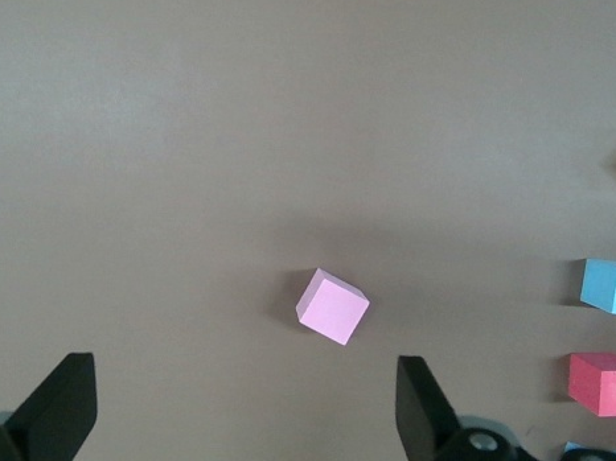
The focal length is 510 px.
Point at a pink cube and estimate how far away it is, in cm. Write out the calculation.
Position in the image: (331, 308)
Edges: (318, 332), (344, 283)
Apparent span = √((344 − 318)² + (332 − 283)²) = 55 px
True span ≈ 6.6 cm
Distance = focal length × true span ÷ apparent span = 510 × 6.6 ÷ 55 = 61.2 cm
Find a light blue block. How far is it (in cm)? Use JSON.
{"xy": [615, 285], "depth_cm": 63.4}
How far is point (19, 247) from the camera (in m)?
0.628
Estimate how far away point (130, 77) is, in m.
0.625
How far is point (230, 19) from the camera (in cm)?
63.1
